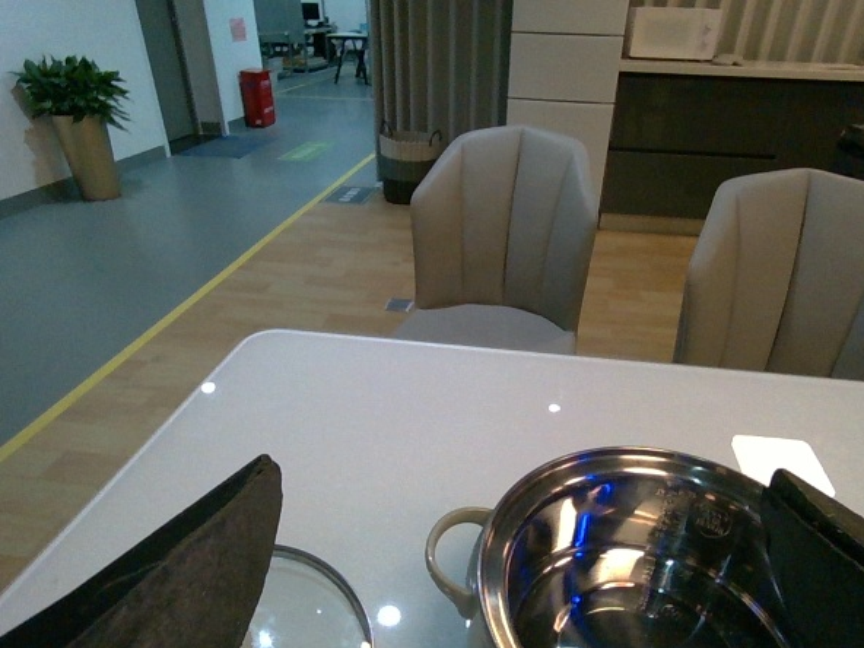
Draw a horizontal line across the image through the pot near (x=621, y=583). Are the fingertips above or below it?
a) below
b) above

b

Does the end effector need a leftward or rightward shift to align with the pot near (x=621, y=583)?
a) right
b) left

a

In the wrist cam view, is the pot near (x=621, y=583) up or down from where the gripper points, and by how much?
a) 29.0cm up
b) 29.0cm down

b

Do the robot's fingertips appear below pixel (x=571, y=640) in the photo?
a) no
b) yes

a

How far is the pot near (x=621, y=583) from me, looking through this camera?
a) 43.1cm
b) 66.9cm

a

